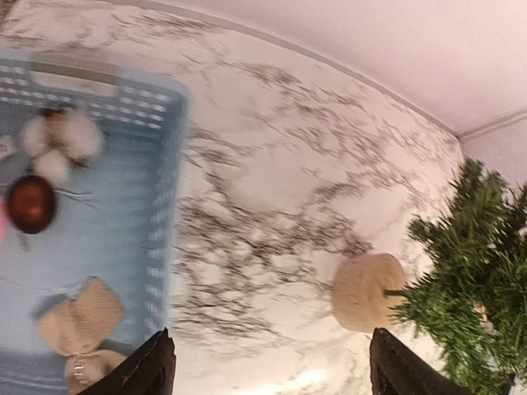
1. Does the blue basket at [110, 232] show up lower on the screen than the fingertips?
Nope.
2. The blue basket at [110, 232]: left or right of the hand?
Left.
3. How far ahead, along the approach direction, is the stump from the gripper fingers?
16.3 centimeters.
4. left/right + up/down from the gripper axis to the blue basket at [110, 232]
Left by 14.7 centimeters / down by 3.2 centimeters.
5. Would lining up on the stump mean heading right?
Yep.
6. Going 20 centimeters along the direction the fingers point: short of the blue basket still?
Nope.
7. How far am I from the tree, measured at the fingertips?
23.3 centimeters.
